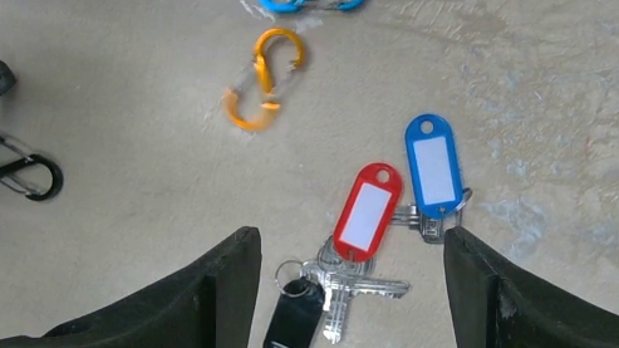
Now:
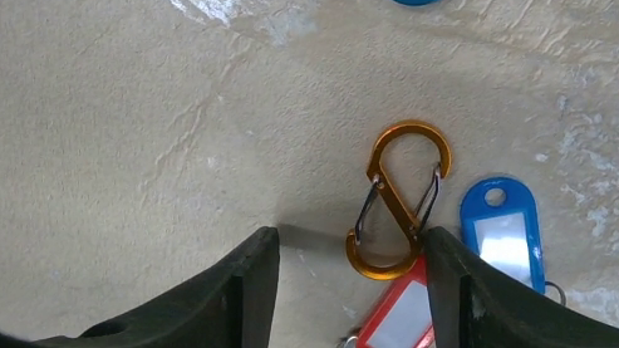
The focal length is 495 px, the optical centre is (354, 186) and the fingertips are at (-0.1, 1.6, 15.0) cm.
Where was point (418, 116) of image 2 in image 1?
[378, 74]
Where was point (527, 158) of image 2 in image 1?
[445, 103]
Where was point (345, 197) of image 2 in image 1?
[333, 127]
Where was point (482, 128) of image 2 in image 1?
[416, 83]
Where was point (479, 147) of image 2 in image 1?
[415, 95]
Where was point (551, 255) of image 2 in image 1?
[467, 173]
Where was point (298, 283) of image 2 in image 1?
[297, 191]
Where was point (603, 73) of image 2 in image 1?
[484, 51]
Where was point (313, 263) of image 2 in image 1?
[309, 176]
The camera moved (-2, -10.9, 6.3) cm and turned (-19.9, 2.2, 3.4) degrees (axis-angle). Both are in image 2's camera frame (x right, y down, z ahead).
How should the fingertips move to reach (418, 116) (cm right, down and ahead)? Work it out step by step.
In image 1: (378, 74)
Lens distortion: small
With the camera's turn undone = (378, 74) rotated by (19.9, -2.2, -3.4) degrees = (348, -132)
Shift in y = -132 − 116 = -248 px
Pixels from centre = -132 − 186 = -318 px
Depth = (focal length × move down − pixels from centre × move ahead) ÷ shift = (495 × (-10.9) − (-318) × 6.3) ÷ (-248) = (-5395.5 − (-2003.4)) ÷ (-248) = -3392.1 ÷ (-248) = 13.7 cm
Right of the camera = (x − centre x) × depth ÷ focal length = (418 − 354) × 13.7 ÷ 495 = 1.8 cm
Down from the camera = (y − centre y) × depth ÷ focal length = (116 − 186) × 13.7 ÷ 495 = -1.9 cm
Offset = (right, down, depth) − fingertips = (1.8, -1.9, 13.7) − (-0.1, 1.6, 15.0) = (1.9, -3.5, -1.3) cm
Between the fingers? no
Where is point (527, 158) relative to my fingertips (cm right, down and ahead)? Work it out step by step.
In image 1: (445, 103)
Lens distortion: small
With the camera's turn undone = (445, 103) rotated by (19.9, -2.2, -3.4) degrees = (425, -97)
Shift in y = -97 − 158 = -255 px
Pixels from centre = -97 − 186 = -283 px
Depth = (focal length × move down − pixels from centre × move ahead) ÷ shift = (495 × (-10.9) − (-283) × 6.3) ÷ (-255) = (-5395.5 − (-1782.9)) ÷ (-255) = -3612.6 ÷ (-255) = 14.2 cm
Right of the camera = (x − centre x) × depth ÷ focal length = (527 − 354) × 14.2 ÷ 495 = 5.0 cm
Down from the camera = (y − centre y) × depth ÷ focal length = (158 − 186) × 14.2 ÷ 495 = -0.8 cm
Offset = (right, down, depth) − fingertips = (5.0, -0.8, 14.2) − (-0.1, 1.6, 15.0) = (5.1, -2.4, -0.8) cm
Between the fingers? no
